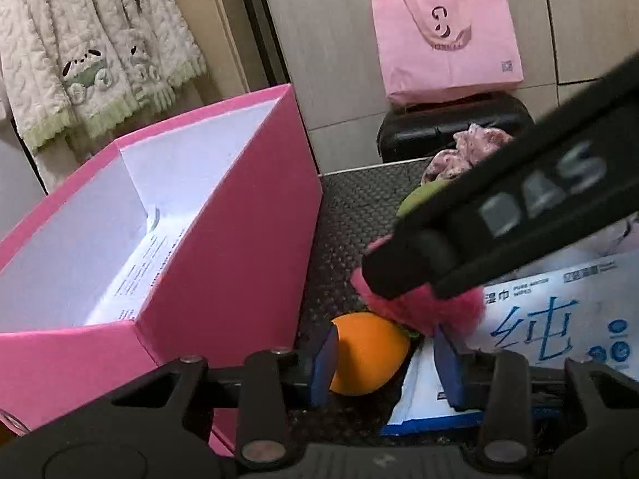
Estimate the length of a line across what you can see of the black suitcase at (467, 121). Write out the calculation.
Real span ≈ 34.5 cm
Edges: (377, 140), (527, 110)
Apparent span = √((527 - 377)² + (140 - 110)²) = 153 px
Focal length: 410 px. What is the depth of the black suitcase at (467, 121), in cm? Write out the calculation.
Distance = focal length · real span / apparent span = 410 · 34.5 / 153 = 92.5 cm
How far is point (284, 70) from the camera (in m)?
1.017
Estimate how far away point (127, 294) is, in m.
0.311
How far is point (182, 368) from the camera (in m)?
0.090
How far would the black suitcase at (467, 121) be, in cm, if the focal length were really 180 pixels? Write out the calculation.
Distance = focal length · real span / apparent span = 180 · 34.5 / 153 = 40.6 cm
